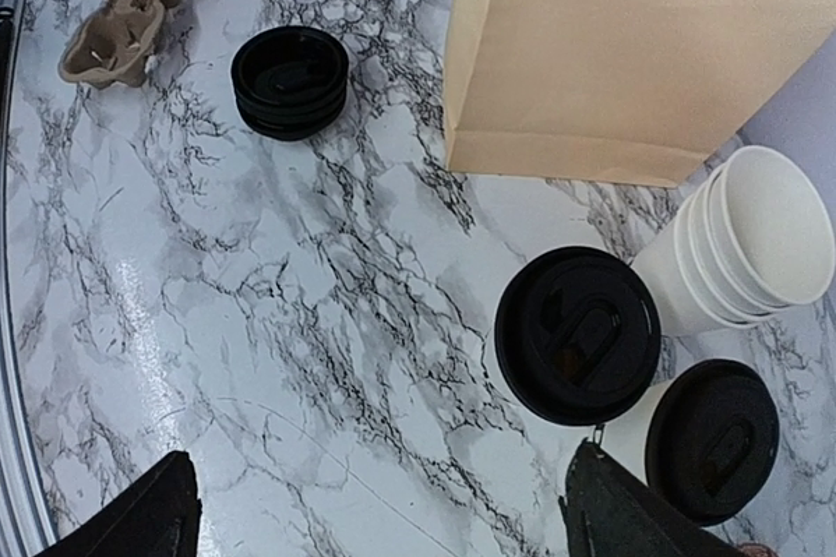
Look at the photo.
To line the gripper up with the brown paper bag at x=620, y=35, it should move 12.9 centimetres to the right and 8.8 centimetres up.
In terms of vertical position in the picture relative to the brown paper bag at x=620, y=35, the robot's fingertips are further down.
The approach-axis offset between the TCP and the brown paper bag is 18.3 centimetres.
